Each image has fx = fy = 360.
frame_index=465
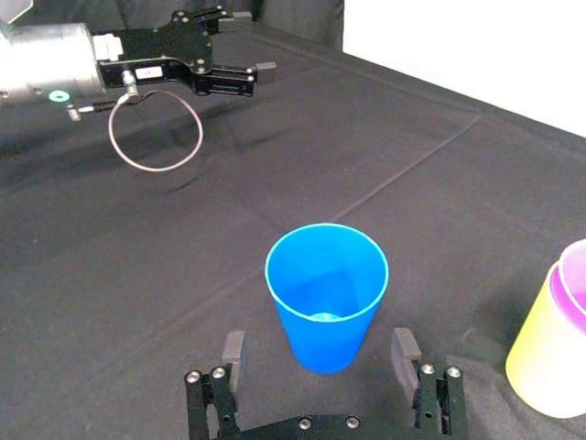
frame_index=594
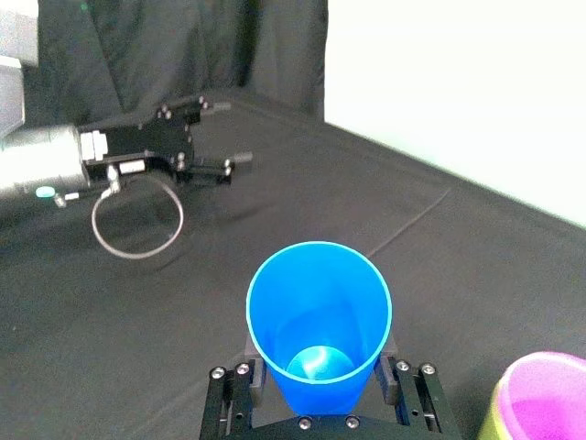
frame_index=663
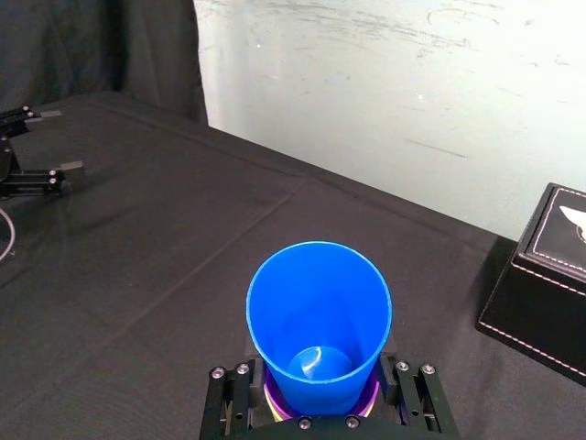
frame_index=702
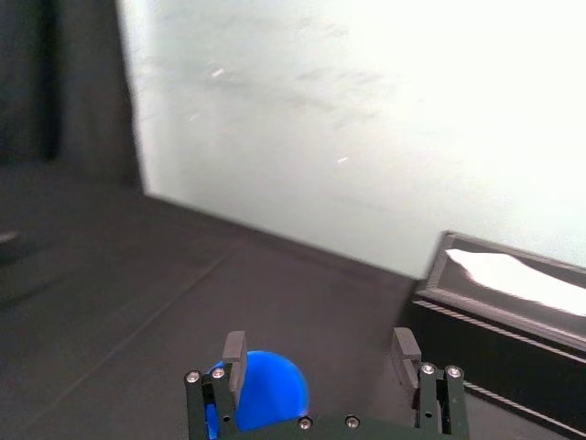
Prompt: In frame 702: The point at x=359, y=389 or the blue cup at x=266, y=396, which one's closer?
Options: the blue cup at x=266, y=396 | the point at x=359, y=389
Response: the blue cup at x=266, y=396

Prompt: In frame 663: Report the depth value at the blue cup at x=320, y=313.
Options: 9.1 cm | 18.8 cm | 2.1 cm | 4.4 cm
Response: 18.8 cm

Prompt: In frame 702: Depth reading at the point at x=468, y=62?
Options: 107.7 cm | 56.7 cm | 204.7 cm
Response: 56.7 cm

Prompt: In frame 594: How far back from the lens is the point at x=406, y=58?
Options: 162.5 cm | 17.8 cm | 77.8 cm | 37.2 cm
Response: 77.8 cm

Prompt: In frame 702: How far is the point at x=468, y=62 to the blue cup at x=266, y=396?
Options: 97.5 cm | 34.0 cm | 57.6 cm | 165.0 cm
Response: 57.6 cm

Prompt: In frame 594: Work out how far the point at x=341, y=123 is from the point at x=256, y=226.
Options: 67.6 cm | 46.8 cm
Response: 67.6 cm

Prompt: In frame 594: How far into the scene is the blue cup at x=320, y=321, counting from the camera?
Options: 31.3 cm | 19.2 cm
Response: 19.2 cm

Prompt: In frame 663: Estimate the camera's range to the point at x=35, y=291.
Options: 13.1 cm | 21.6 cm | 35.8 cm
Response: 35.8 cm

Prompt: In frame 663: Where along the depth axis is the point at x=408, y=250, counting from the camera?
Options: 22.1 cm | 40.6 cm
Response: 40.6 cm

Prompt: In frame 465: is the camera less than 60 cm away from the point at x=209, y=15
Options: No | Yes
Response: Yes

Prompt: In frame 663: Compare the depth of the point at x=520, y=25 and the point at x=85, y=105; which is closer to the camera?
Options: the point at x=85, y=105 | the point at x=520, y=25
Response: the point at x=520, y=25

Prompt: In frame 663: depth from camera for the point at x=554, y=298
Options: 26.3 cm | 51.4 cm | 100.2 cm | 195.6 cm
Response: 26.3 cm

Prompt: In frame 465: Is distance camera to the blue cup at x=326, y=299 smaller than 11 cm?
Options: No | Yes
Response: No

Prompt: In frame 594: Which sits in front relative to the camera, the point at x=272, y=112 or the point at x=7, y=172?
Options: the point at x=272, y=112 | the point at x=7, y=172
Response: the point at x=7, y=172

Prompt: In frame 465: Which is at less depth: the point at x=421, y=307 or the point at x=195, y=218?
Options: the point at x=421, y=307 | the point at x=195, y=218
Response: the point at x=421, y=307

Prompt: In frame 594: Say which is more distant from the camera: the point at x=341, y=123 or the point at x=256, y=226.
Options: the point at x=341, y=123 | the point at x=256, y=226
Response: the point at x=341, y=123

